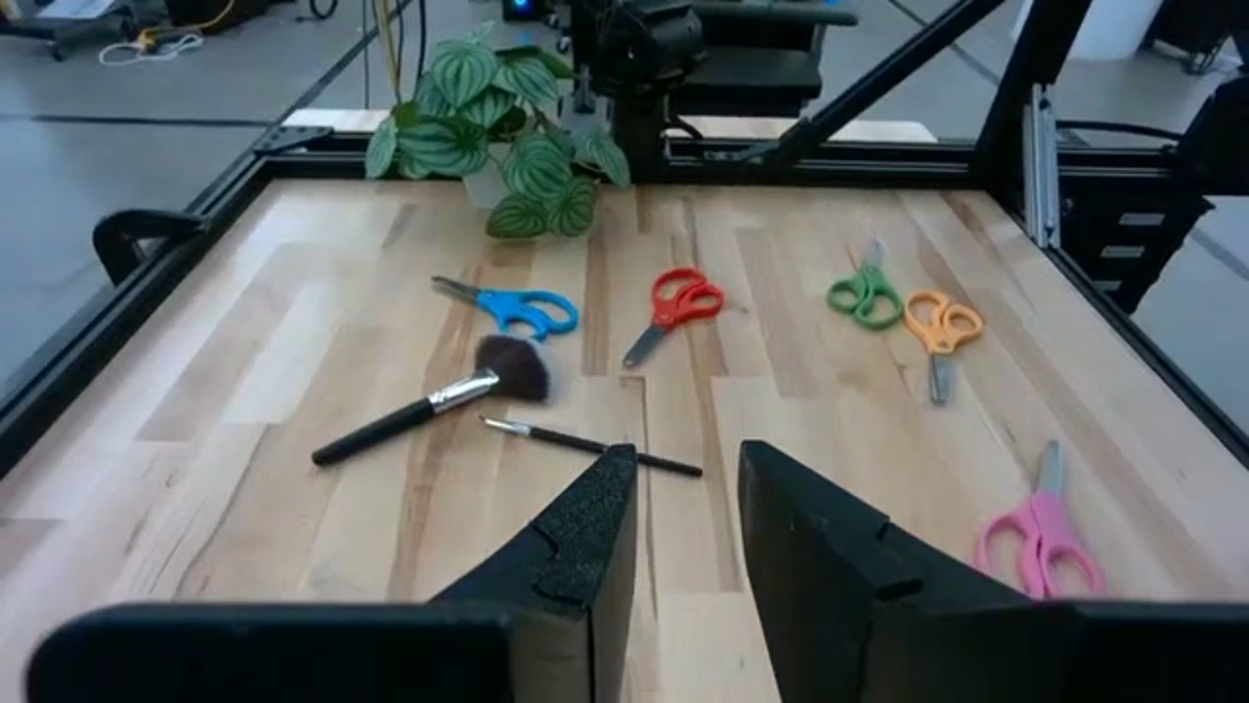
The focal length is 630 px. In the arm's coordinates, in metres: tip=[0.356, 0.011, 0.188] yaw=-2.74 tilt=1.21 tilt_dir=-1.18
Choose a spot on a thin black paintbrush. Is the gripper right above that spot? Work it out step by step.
Thin black paintbrush: pixel (514, 428)
Spot straight below the gripper: below the image
Error right in the image ≈ -0.077 m
Error up in the image ≈ 0.191 m
Image right, in the arm's axes = (cos(yaw), sin(yaw)) = (cos(-2.74), sin(-2.74)) = (-0.920, -0.391)
Image up, in the arm's axes = (-sin(yaw), cos(yaw)) = (0.391, -0.920)
Move = error right × image right + error up × image up = -0.077 × (-0.920, -0.391) + 0.191 × (0.391, -0.920) = (0.146, -0.146) m
Goal = tip + move = (0.356, 0.011) + (0.146, -0.146) = (0.502, -0.135) m
Length of the move = √(0.146² + (-0.146)²) = 0.206 m
Lined up (within 0.02 m)? 0.206 ≥ 0.02, so no
